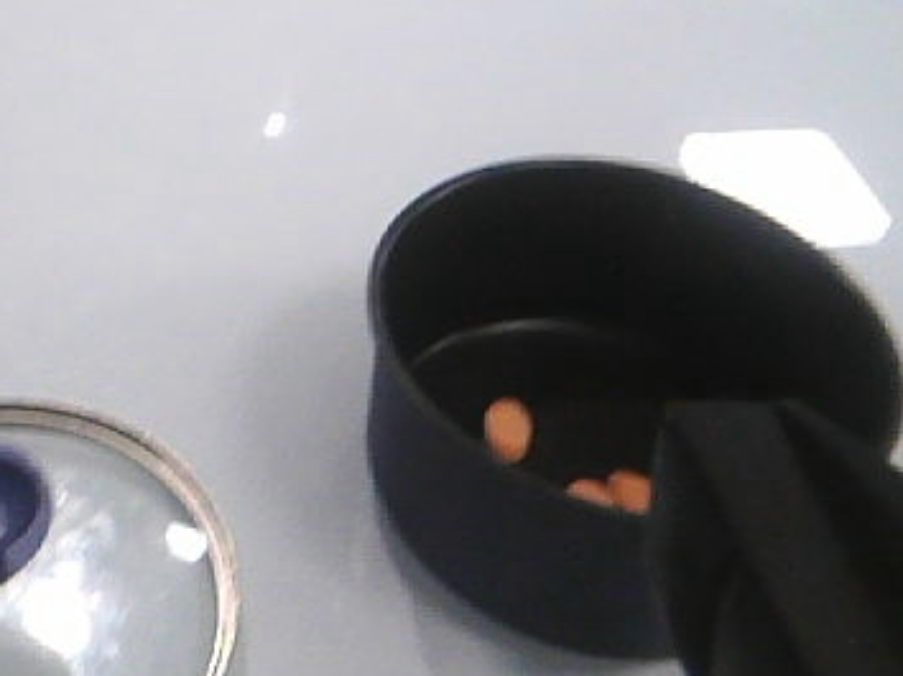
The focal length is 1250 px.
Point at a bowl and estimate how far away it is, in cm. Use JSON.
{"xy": [590, 292], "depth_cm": 49.5}
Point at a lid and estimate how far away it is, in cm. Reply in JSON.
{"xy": [62, 656], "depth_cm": 39.7}
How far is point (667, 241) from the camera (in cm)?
46.0
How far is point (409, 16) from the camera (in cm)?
71.2
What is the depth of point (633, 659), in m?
0.40
